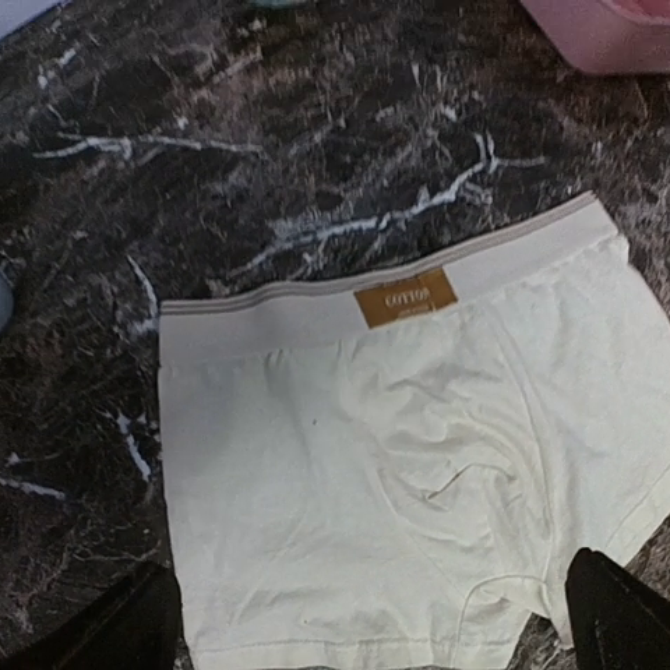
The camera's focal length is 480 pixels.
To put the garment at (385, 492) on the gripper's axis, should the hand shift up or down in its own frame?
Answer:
Down
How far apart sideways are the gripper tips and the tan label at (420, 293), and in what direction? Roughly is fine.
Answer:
0.03 m right
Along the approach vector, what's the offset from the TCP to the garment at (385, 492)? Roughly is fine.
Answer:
About 0.13 m
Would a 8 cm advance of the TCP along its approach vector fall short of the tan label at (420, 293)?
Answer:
Yes
